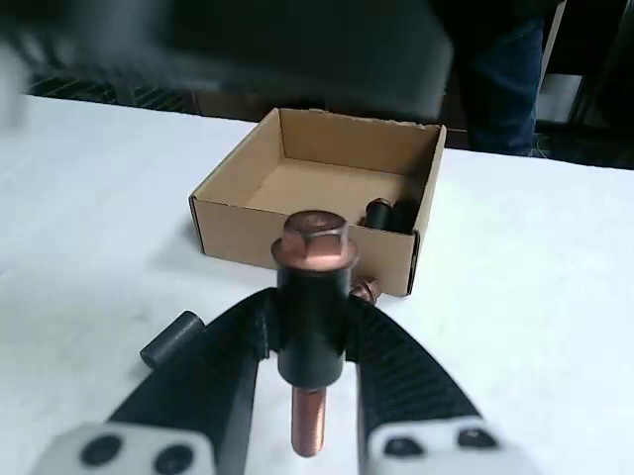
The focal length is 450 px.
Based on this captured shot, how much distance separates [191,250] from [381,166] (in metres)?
0.18

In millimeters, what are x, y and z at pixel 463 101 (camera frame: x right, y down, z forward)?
(324, -327, 1072)

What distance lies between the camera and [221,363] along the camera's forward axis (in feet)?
0.32

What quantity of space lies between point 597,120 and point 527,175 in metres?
1.89

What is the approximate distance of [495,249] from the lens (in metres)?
0.32

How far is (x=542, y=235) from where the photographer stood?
33.8 centimetres

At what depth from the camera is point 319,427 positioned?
0.472 ft

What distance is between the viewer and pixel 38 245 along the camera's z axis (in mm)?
329

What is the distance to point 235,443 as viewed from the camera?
86mm

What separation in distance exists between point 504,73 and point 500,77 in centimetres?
1.1

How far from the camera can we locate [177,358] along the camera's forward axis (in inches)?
3.88

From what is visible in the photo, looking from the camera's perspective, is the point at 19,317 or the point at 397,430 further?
the point at 19,317

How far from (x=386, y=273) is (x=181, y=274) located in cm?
13.8

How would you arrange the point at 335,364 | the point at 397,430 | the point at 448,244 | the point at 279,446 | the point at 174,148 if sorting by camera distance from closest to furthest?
1. the point at 397,430
2. the point at 335,364
3. the point at 279,446
4. the point at 448,244
5. the point at 174,148

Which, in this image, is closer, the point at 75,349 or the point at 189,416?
the point at 189,416

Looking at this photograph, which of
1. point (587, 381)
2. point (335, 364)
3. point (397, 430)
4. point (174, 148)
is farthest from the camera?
point (174, 148)

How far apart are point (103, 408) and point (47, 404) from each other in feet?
0.10

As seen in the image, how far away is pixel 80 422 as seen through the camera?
0.22 meters

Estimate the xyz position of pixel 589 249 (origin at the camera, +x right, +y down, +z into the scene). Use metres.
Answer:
(0.189, 0.009, 0.323)

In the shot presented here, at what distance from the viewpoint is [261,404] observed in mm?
226

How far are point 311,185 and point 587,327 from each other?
0.761 feet

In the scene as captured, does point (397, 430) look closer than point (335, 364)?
Yes

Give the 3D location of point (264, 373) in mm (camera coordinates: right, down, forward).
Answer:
(-34, 73, 240)
